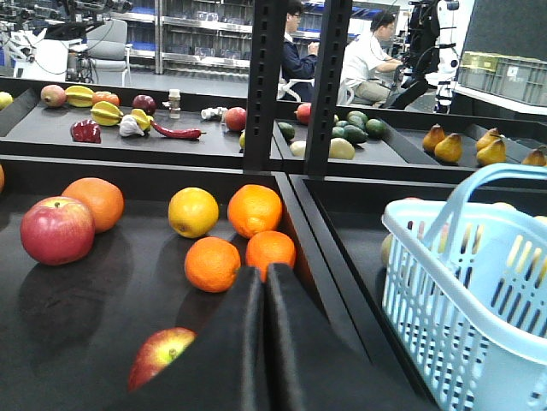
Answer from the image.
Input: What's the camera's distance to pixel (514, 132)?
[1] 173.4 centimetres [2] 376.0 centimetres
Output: 1
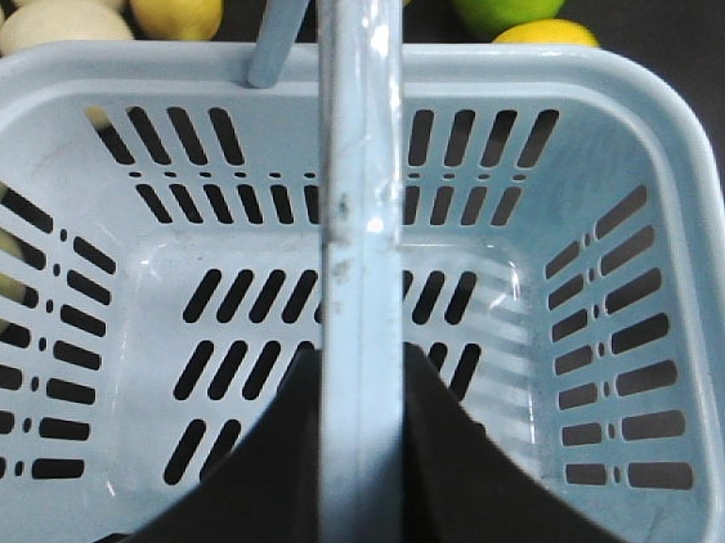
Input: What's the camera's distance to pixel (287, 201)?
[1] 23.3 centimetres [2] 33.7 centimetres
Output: 2
